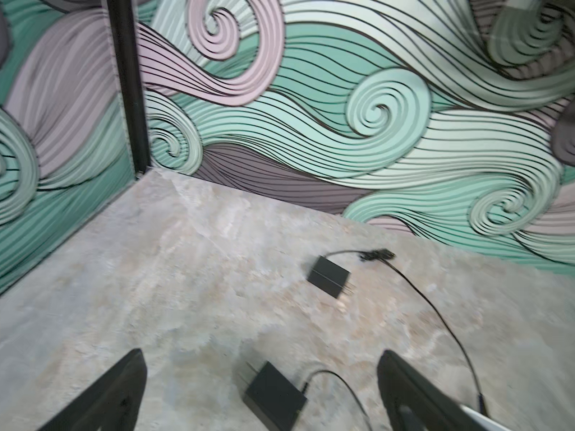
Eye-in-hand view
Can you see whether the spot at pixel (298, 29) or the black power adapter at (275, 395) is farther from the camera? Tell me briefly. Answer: That would be the spot at pixel (298, 29).
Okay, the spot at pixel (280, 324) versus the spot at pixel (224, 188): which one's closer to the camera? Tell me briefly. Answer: The spot at pixel (280, 324), it seems.
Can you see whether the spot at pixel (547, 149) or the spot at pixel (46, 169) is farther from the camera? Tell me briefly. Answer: The more distant is the spot at pixel (547, 149).
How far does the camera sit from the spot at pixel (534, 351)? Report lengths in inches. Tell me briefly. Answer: 14 inches, roughly.
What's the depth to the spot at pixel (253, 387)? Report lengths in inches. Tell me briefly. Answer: That's 8 inches.
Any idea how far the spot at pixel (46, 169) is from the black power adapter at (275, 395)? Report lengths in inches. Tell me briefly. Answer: Close to 16 inches.
